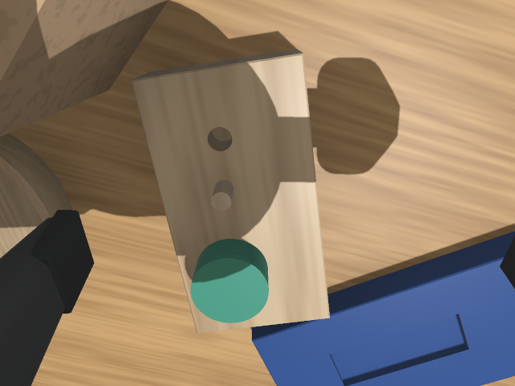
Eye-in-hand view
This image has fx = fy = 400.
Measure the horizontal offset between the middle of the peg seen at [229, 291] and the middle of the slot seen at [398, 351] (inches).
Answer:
3.2
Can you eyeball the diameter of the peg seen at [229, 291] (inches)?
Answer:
1.0
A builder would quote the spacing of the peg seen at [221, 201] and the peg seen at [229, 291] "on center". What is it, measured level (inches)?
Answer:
1.2
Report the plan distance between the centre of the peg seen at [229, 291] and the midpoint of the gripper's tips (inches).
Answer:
1.5
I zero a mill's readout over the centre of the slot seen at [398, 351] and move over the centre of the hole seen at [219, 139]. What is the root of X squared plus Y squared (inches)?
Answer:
4.6
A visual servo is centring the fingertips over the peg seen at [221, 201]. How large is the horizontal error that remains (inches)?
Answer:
0.8
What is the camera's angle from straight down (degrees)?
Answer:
23
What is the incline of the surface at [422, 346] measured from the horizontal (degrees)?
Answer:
0
